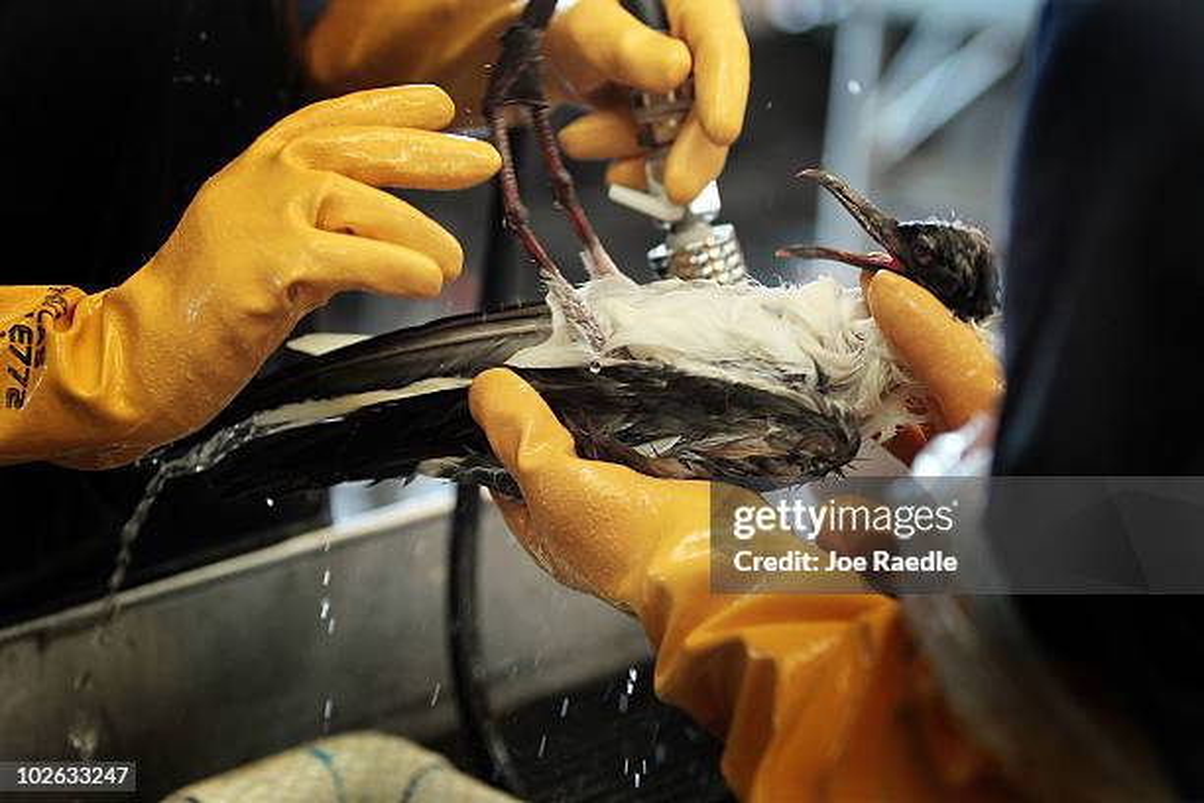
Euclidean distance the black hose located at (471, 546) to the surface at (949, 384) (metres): 0.57
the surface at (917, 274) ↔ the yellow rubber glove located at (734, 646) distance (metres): 0.25
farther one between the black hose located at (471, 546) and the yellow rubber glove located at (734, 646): black hose
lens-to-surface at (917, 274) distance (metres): 1.05
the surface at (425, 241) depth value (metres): 1.04
